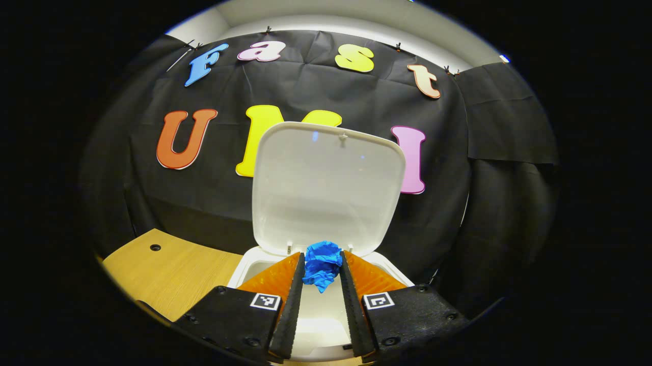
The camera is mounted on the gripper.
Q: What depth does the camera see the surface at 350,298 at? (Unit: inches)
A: It's about 2.7 inches away.
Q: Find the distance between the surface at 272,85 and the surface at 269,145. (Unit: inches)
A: Approximately 20.6 inches.
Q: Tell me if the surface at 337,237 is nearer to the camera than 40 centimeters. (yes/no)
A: Yes.
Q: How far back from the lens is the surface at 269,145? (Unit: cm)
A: Approximately 18.3 centimeters.
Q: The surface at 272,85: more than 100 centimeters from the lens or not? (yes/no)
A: No.
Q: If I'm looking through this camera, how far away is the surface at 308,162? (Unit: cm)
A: Its depth is about 19.5 centimeters.
